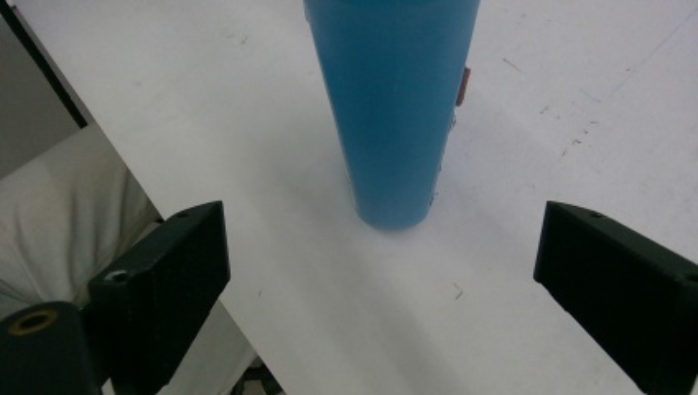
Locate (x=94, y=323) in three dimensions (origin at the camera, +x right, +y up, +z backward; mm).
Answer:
(-45, -22, -63)

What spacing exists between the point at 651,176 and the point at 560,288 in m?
0.163

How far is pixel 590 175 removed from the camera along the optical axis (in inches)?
8.02

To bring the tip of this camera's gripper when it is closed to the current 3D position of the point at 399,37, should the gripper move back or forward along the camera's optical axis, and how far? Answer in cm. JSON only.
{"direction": "back", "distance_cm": 3.5}

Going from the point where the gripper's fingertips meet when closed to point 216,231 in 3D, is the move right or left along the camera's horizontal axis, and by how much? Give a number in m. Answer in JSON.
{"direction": "left", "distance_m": 0.043}

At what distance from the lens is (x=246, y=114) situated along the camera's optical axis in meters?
0.246

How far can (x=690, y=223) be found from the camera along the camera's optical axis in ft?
0.618

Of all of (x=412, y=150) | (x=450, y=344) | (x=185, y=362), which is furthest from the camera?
(x=185, y=362)

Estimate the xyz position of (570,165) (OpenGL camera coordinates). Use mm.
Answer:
(130, 19, -207)

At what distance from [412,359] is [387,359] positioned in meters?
0.012

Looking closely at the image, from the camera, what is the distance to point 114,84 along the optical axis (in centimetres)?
27.1

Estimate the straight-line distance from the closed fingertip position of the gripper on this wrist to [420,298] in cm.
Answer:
9.4

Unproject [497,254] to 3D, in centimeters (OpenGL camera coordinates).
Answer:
(8.2, -3.0, -19.4)

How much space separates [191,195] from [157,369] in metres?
0.177

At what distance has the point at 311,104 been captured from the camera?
0.243m

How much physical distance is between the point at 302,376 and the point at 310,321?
0.088ft

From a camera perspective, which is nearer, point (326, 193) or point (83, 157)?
point (326, 193)

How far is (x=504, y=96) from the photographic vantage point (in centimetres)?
22.9

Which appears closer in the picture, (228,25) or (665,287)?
(665,287)

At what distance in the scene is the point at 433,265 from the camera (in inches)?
7.68

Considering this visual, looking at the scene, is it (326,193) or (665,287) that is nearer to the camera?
(665,287)

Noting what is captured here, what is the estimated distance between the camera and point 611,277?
7.5cm

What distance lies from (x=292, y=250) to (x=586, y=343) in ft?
0.519

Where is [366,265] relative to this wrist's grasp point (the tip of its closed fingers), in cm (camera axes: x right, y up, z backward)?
(0.1, -2.9, -8.7)

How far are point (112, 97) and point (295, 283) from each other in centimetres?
20.3

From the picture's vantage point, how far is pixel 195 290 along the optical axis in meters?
0.081

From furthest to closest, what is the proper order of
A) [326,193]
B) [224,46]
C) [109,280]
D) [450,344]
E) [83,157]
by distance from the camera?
[83,157], [224,46], [326,193], [450,344], [109,280]
